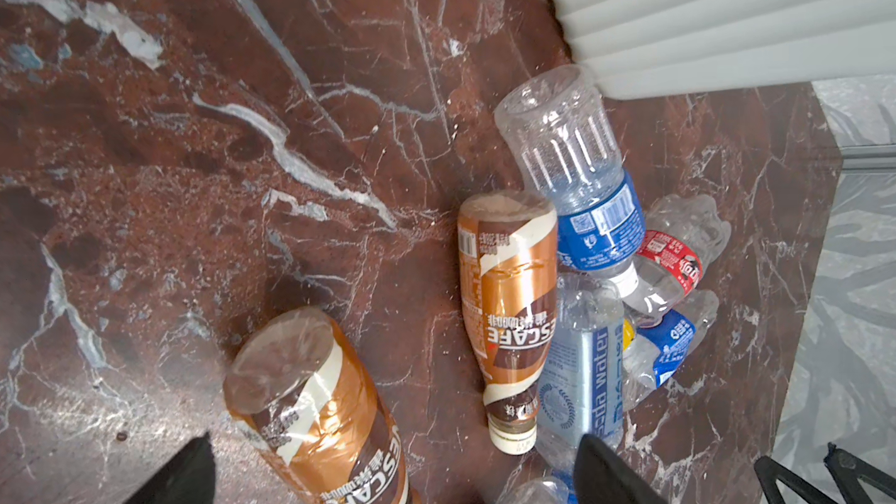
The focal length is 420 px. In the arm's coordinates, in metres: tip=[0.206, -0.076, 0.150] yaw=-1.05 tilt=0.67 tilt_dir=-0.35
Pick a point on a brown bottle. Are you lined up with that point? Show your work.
Brown bottle: at (301, 396)
Spot straight below the gripper: (240, 314)
Gap right in the picture ≈ 0.010 m
Gap up in the picture ≈ -0.019 m
Picture right, in the arm's axes = (cos(yaw), sin(yaw)) = (cos(-1.05), sin(-1.05)) = (0.498, -0.867)
Picture up, in the arm's axes = (-sin(yaw), cos(yaw)) = (0.867, 0.498)
Move = gap right × picture right + gap up × picture up = 0.010 × (0.498, -0.867) + (-0.019) × (0.867, 0.498) = (-0.011, -0.018) m
New position = tip + move = (0.206, -0.076) + (-0.011, -0.018) = (0.195, -0.094) m
Length of the move = √((-0.011)² + (-0.018)²) = 0.021 m
Lined up (within 0.02 m)? 0.021 ≥ 0.02, so no
